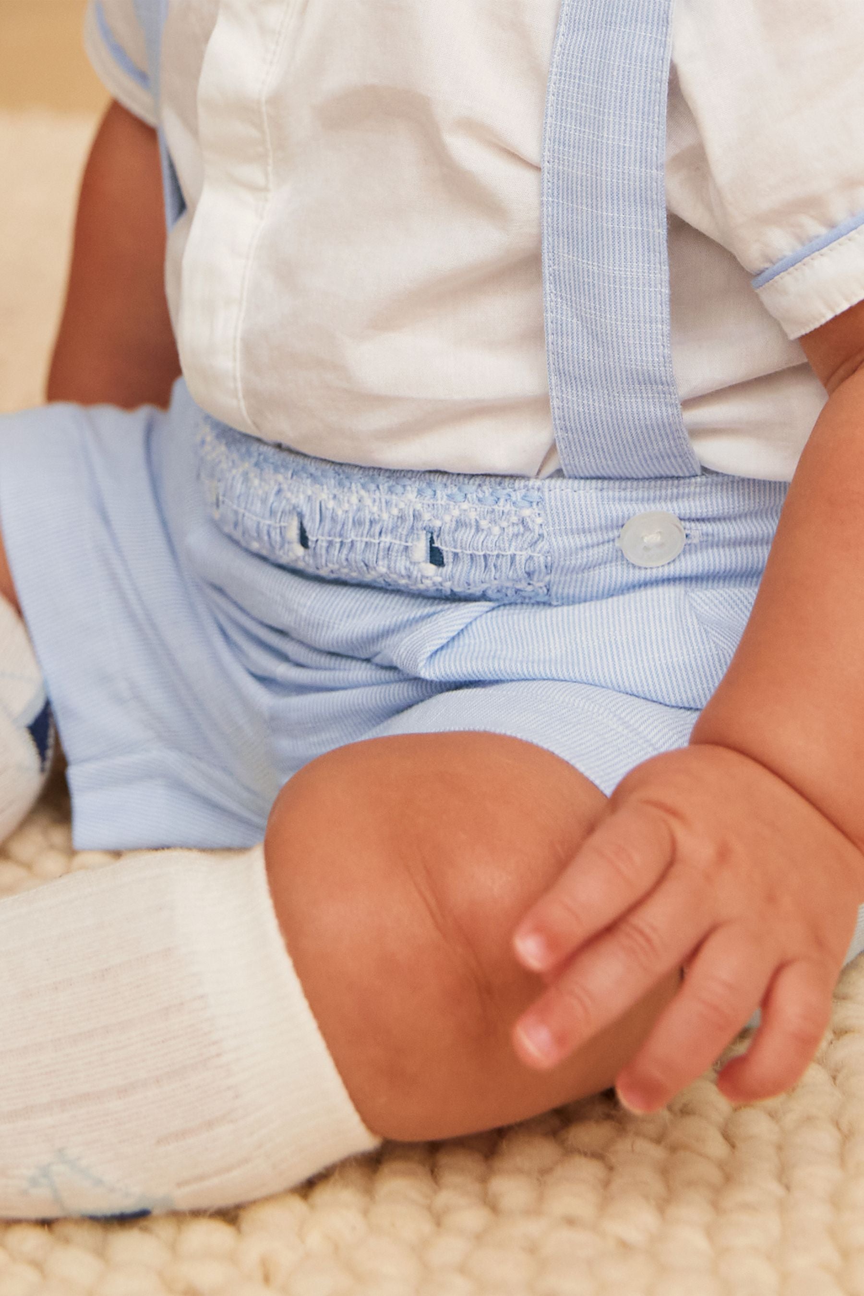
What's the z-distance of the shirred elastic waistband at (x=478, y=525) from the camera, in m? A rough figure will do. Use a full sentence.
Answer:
Relative to the camera, the shirred elastic waistband at (x=478, y=525) sits at a depth of 0.52 metres.
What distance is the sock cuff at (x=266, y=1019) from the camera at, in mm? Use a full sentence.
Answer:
From the lens, the sock cuff at (x=266, y=1019) is about 428 millimetres away.
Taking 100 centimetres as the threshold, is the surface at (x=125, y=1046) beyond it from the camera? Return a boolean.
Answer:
False
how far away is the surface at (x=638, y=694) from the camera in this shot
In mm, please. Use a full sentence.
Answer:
The camera sees the surface at (x=638, y=694) at a depth of 505 millimetres.
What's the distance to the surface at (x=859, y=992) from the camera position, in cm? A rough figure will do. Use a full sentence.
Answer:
The surface at (x=859, y=992) has a depth from the camera of 51 centimetres.
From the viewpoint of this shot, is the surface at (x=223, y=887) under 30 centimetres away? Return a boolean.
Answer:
False
